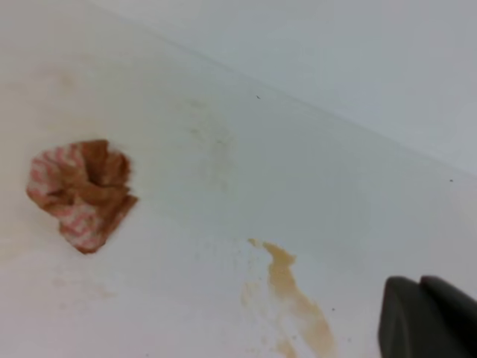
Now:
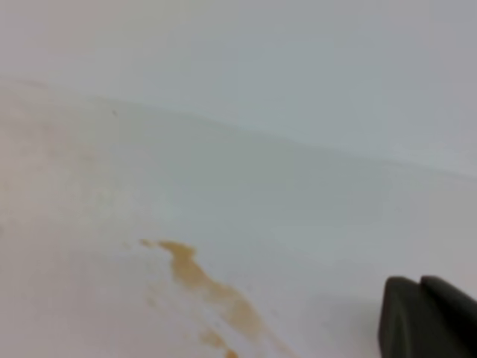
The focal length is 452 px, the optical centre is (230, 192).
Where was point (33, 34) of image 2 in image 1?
out of view
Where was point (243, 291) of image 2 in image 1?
[326, 311]
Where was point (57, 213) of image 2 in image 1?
[185, 193]
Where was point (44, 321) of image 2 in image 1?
[157, 295]
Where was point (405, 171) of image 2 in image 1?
out of view
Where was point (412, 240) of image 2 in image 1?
out of view
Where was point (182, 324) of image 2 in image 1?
[265, 328]
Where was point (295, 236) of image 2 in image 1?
[392, 267]
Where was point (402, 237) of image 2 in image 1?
out of view
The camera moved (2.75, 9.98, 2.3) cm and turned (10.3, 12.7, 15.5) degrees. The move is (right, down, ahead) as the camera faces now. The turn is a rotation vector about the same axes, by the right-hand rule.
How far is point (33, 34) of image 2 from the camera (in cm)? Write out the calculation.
Match in image 1: out of view, so can't triangulate
Depth by eye ≈ 58.5 cm
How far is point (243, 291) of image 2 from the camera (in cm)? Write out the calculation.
Match in image 1: (326, 311)
Lens distortion: small
With the camera's turn undone = (326, 311) rotated by (-10.3, -12.7, -15.5) degrees = (268, 379)
Shift in y = 379 - 291 = 88 px
Pixels from centre = 379 - 192 = 187 px
Depth = (focal length · move down - pixels from centre · move ahead) / shift = (452 · 9.98 - 187 · 2.3) / 88 = (4510.96 - 430.1) / 88 = 4080.86 / 88 = 46.4 cm
